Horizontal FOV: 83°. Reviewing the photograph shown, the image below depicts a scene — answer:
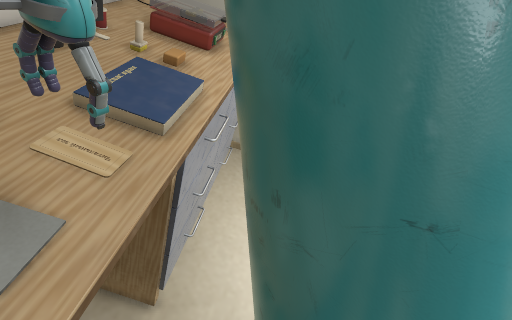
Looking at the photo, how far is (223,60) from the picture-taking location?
1.055 m

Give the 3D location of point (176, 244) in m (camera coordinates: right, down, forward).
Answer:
(-0.289, 0.307, 1.045)

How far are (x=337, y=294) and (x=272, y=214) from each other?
0.021 metres

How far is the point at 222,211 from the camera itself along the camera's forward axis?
1.633m

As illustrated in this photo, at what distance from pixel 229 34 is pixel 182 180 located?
72.0cm

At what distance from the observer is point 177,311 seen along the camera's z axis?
1.168 meters

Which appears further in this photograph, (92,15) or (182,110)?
(182,110)

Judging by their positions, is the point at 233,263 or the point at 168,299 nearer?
the point at 168,299

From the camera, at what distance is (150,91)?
0.681 meters

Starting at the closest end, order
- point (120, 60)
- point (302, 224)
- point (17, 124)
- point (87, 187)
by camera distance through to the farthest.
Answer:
1. point (302, 224)
2. point (87, 187)
3. point (17, 124)
4. point (120, 60)

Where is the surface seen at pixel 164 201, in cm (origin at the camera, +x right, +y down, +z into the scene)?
(-24.9, 11.3, 78.1)

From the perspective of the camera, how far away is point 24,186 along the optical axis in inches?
17.24

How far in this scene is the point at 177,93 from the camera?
709 millimetres

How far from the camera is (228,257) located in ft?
4.660

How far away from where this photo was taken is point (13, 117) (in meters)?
0.541

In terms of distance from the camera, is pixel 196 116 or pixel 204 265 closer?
pixel 196 116

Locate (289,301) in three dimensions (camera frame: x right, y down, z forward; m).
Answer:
(0.008, 0.034, 0.069)

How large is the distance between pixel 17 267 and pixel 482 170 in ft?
1.506

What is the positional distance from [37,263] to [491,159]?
0.462m

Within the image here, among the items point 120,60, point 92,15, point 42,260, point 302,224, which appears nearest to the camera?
point 302,224

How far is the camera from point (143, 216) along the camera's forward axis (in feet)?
1.534

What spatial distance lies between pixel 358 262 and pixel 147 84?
0.736 m

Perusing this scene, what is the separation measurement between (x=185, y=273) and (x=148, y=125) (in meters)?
0.908
